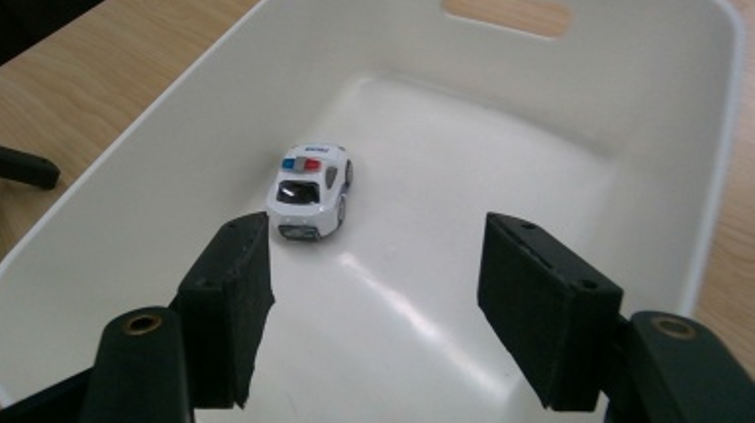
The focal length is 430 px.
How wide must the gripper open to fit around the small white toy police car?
4.2 centimeters
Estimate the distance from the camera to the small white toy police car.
22.7 centimeters
